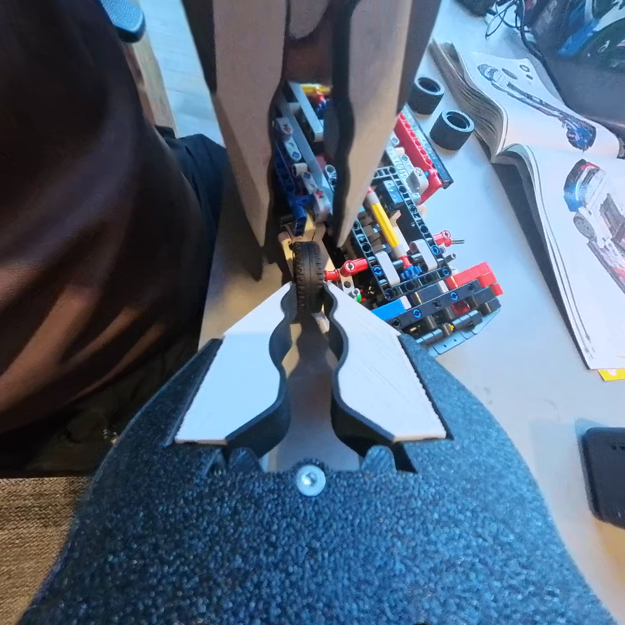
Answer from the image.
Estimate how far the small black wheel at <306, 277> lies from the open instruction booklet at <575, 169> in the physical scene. 356 millimetres
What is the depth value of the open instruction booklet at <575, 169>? 288 millimetres
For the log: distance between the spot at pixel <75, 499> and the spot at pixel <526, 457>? 916 millimetres
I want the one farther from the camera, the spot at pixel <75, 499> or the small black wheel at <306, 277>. The spot at pixel <75, 499>
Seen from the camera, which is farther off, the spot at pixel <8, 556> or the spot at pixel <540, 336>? The spot at pixel <8, 556>
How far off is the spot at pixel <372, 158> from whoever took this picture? 123 millimetres
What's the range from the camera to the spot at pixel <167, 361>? 254 millimetres
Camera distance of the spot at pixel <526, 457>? 183 millimetres
